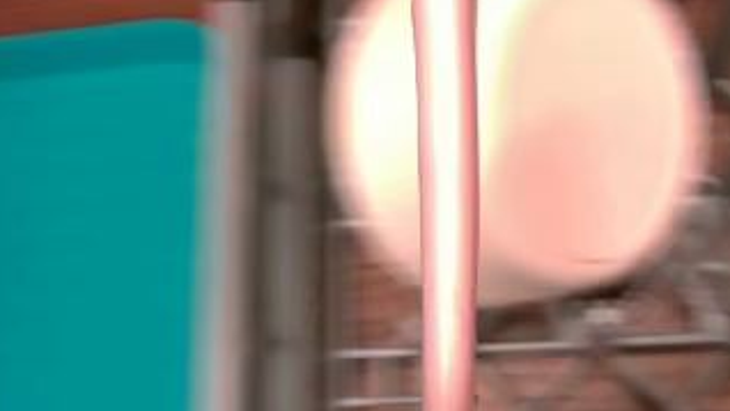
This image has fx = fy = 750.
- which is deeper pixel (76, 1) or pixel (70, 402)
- Pixel (76, 1)
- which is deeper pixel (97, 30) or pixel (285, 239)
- Pixel (97, 30)
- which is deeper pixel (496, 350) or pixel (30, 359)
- Pixel (30, 359)
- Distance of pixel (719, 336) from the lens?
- About 260 millimetres
